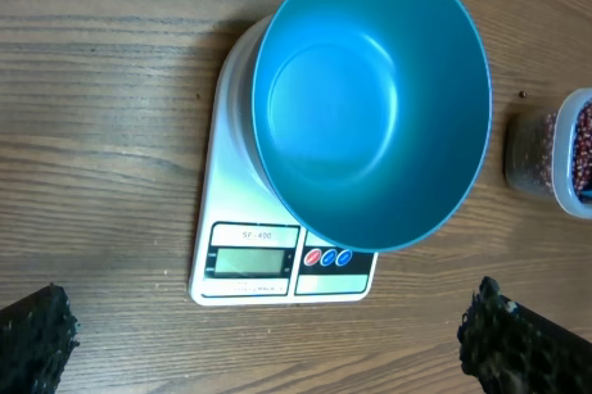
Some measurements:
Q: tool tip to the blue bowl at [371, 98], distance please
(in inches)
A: 9.3 in.
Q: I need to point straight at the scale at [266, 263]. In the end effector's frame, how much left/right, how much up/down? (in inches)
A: Move the gripper 0.3 in left and 5.0 in down.
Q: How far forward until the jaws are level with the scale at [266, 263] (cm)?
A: The scale at [266, 263] is 17.1 cm ahead.
